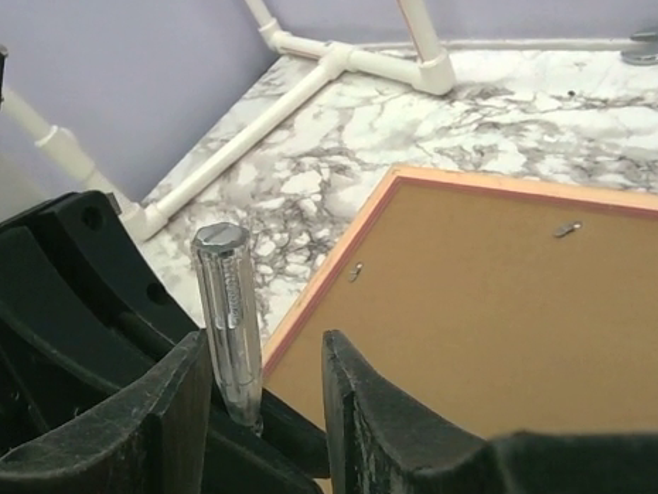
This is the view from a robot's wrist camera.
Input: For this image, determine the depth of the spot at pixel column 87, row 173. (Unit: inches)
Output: About 25.1 in.
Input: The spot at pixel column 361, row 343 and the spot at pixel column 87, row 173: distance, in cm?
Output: I'd say 39.6 cm.
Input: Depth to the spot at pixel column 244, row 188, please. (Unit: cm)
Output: Depth: 70.5 cm.
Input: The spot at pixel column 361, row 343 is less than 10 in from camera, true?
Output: no
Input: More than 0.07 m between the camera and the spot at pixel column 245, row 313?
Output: yes
